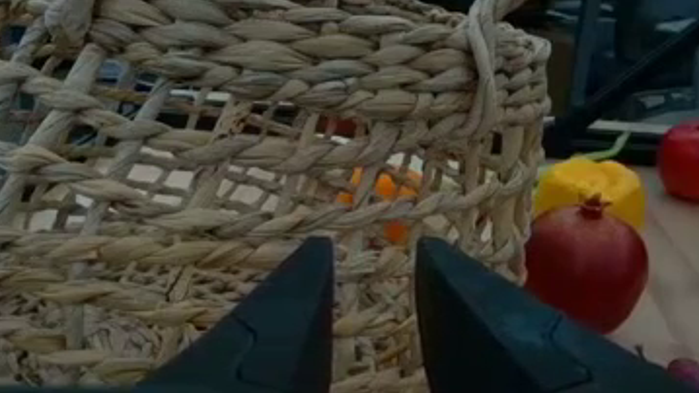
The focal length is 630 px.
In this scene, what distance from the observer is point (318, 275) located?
0.291 feet

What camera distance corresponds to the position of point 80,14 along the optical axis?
0.176 metres

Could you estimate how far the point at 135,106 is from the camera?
185 millimetres

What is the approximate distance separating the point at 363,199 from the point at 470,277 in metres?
0.119

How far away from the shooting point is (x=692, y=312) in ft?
1.482

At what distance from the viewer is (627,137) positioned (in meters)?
0.777

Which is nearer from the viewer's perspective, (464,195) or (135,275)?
(135,275)

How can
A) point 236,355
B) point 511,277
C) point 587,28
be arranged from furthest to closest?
1. point 587,28
2. point 511,277
3. point 236,355

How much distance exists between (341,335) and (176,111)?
86mm

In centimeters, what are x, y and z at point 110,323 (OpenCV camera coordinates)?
(-6.9, 3.7, 18.1)

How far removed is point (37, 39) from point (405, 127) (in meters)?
0.119

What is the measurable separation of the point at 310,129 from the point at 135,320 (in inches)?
3.01

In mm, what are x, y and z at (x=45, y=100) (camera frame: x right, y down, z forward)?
(-89, -28, 180)

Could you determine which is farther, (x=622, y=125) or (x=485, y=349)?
(x=622, y=125)

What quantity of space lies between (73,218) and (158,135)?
0.035m

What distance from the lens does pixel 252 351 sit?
0.066 meters

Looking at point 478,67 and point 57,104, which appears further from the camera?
point 478,67

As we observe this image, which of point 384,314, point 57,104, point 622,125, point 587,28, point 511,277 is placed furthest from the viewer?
point 587,28

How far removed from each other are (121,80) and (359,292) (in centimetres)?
9.8

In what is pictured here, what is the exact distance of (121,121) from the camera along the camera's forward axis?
0.591 feet

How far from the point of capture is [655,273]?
50.1cm

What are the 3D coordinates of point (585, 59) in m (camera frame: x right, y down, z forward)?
(0.840, -0.492, 2.255)

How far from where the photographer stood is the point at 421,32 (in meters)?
0.205
